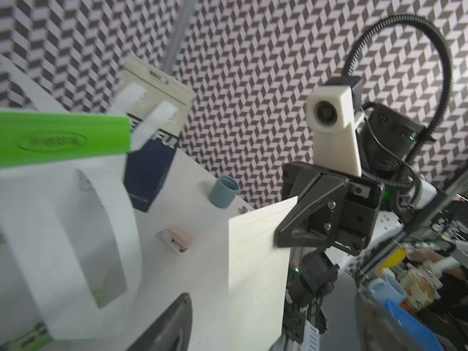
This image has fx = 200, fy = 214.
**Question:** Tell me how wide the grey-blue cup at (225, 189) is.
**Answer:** 7.0 centimeters

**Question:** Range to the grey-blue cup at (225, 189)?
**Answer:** 60.8 centimeters

